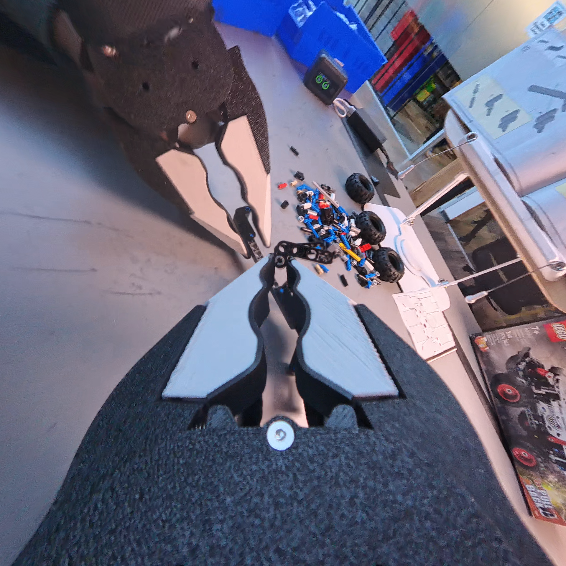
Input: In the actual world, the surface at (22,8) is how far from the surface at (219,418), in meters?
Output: 0.246 metres
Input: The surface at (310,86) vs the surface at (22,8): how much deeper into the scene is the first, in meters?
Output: 0.363 metres
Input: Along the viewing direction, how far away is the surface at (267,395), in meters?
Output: 0.188 metres
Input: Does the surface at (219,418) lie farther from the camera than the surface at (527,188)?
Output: no
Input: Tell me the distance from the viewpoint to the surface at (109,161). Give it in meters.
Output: 0.192 metres
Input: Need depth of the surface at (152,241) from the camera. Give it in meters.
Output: 0.185 metres
